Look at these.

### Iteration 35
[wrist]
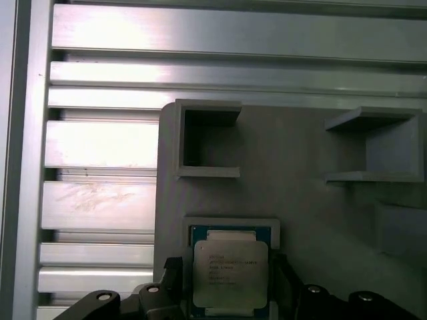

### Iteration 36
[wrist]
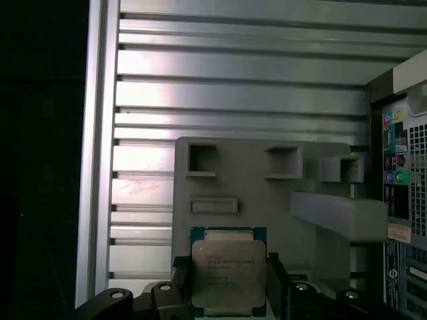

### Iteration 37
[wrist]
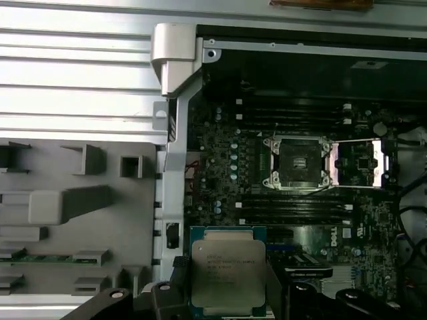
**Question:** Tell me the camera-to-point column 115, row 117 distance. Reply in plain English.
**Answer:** The distance between the lens and point column 115, row 117 is 37.4 cm.

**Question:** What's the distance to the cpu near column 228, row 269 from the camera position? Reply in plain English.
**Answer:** The camera sees the cpu near column 228, row 269 at a depth of 15.0 cm.

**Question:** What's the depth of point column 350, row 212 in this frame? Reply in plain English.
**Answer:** From where the picture was taken, point column 350, row 212 is about 36.1 cm away.

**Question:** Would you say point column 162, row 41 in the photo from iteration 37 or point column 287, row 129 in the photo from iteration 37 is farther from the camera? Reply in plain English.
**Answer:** Comparing point column 162, row 41 in the photo from iteration 37 with point column 287, row 129 in the photo from iteration 37, the object at greater depth is point column 287, row 129 in the photo from iteration 37.

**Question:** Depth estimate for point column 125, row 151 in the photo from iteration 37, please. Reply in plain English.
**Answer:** Point column 125, row 151 in the photo from iteration 37 is at a depth of 36.6 cm.

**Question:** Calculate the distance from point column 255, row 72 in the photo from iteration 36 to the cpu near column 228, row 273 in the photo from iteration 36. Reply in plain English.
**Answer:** In the real scene, point column 255, row 72 in the photo from iteration 36 and the cpu near column 228, row 273 in the photo from iteration 36 are separated by 26.0 cm, point to point.

